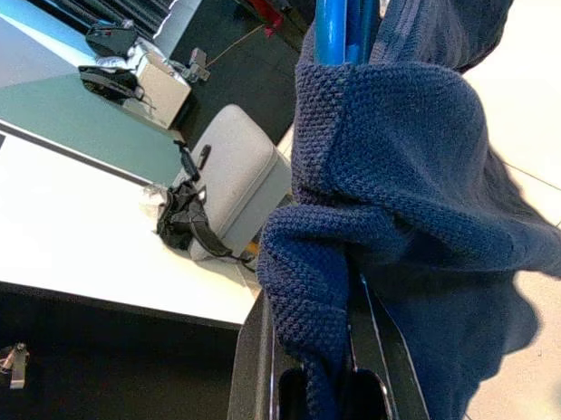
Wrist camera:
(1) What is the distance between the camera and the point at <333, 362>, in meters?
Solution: 0.068m
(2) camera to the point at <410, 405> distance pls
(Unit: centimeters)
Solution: 6.2cm
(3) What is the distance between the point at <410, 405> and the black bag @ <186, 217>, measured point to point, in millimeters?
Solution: 1336mm
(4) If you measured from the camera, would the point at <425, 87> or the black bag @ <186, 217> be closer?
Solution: The point at <425, 87>
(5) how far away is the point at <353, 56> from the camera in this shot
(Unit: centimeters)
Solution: 8.9cm
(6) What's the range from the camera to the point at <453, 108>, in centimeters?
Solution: 8.9cm
